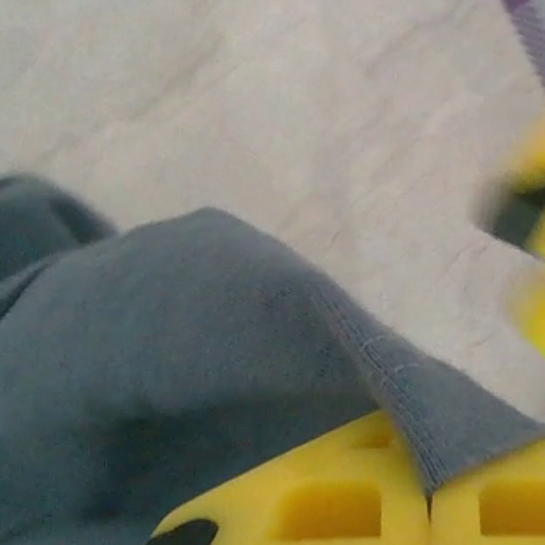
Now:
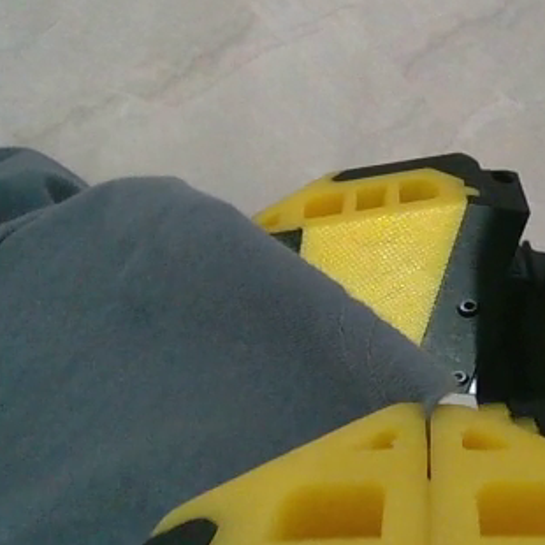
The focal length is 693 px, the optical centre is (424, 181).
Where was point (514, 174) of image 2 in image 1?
moved
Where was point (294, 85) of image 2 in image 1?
[266, 96]
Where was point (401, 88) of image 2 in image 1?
[366, 91]
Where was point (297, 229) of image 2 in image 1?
moved
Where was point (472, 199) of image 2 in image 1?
moved
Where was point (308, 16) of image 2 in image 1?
[272, 32]
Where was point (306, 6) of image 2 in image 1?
[269, 22]
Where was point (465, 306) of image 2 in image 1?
moved
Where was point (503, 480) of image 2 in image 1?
on the gripper
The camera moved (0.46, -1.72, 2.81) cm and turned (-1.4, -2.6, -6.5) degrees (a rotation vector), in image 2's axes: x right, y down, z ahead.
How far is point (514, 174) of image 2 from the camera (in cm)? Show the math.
Same point in image 1: it moved, so can't triangulate
Depth by eye ≈ 17.9 cm
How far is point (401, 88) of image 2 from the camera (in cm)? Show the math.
Same point in image 1: (366, 91)
Lens distortion: small
With the camera's turn undone = (366, 91) rotated by (1.4, 2.6, 6.5) degrees = (409, 70)
Shift in y = 70 - 88 = -18 px
Pixels from centre = 70 - 181 = -111 px
Depth = (focal length × move down - pixels from centre × move ahead) / shift = (693 × (-1.72) - (-111) × 2.81) / (-18) = (-1191.96 - (-311.91)) / (-18) = -880.05 / (-18) = 48.9 cm
